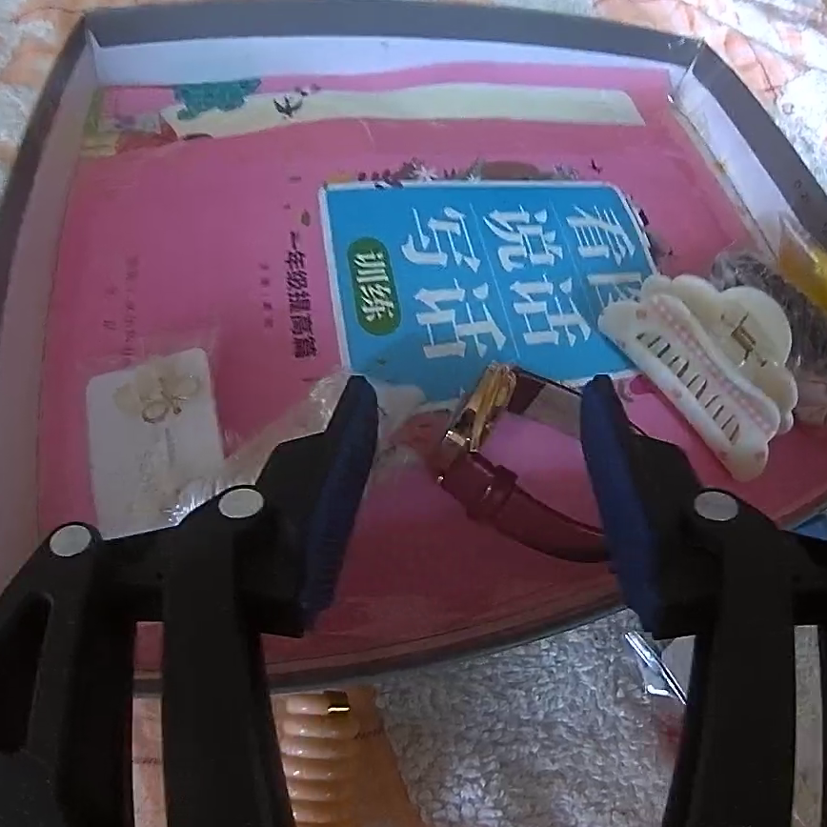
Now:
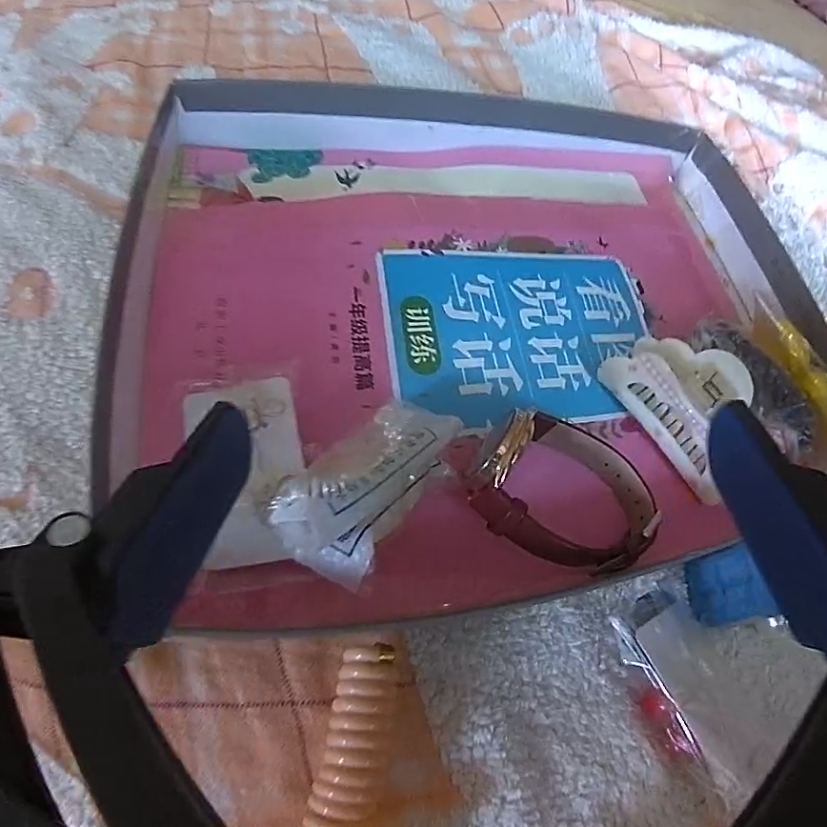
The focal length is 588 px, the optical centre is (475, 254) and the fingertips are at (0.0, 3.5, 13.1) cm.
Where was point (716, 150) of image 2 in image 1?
[721, 62]
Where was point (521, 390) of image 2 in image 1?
[504, 348]
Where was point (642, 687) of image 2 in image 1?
[670, 716]
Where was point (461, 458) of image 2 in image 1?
[429, 440]
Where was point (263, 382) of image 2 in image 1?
[175, 356]
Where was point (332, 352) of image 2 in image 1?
[263, 314]
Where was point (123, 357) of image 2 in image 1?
[8, 335]
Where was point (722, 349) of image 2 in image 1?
[750, 286]
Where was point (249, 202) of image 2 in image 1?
[172, 142]
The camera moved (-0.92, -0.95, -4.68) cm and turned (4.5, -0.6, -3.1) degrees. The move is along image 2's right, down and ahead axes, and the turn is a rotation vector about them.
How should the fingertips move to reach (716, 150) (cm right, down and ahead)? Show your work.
Match in image 1: (721, 62)
Lens distortion: too large to triangulate
Depth ≈ 32.8 cm
Right of the camera ≈ 14.5 cm
Down from the camera ≈ -6.2 cm
Offset = (right, down, depth) - fingertips = (14.5, -6.2, 32.8) - (0.0, 3.5, 13.1) = (14.5, -9.7, 19.7) cm
Between the fingers? no
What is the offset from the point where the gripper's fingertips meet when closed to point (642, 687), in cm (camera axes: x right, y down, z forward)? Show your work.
Match in image 1: (670, 716)
Lens distortion: too large to triangulate
Depth ≈ 15.5 cm
Right of the camera ≈ 5.7 cm
Down from the camera ≈ 14.9 cm
Offset = (right, down, depth) - fingertips = (5.7, 14.9, 15.5) - (0.0, 3.5, 13.1) = (5.7, 11.4, 2.4) cm
Between the fingers? no
